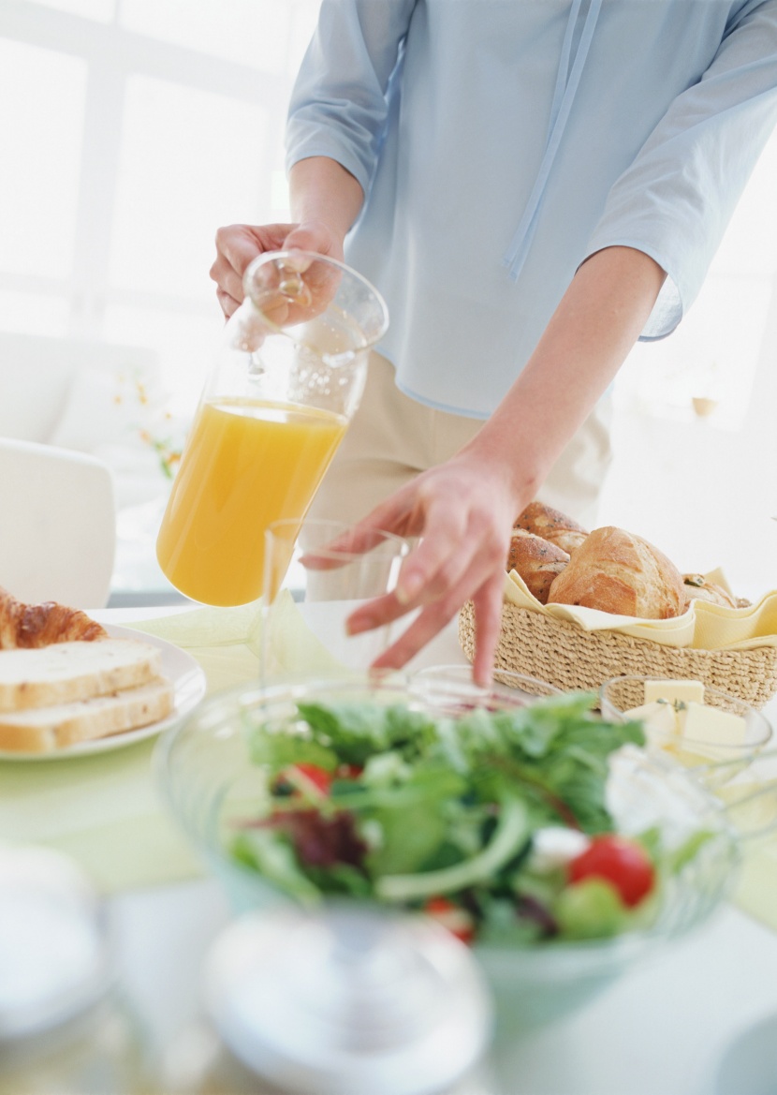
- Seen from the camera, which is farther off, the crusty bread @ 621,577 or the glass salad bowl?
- The crusty bread
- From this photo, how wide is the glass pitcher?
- 10.1 centimeters
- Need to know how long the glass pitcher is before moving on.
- 25.9 centimeters
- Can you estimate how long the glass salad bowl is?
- 29.0 centimeters
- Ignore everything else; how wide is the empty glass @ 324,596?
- 9.0 centimeters
